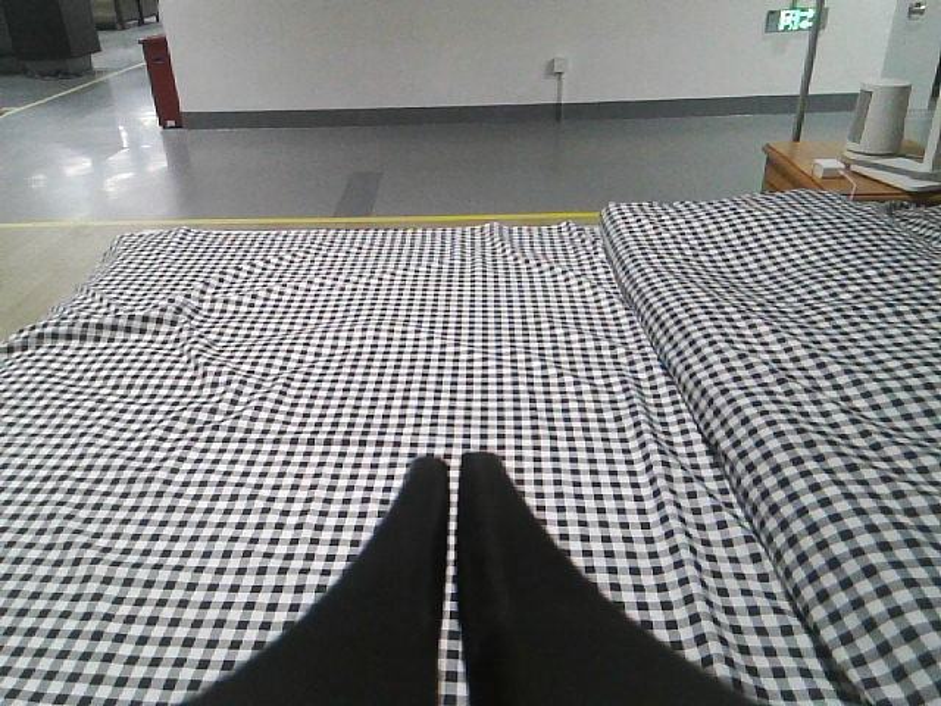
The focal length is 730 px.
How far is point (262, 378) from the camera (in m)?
1.02
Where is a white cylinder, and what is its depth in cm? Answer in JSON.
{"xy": [877, 131], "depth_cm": 183.1}
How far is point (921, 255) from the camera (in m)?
1.10
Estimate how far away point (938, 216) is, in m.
1.38
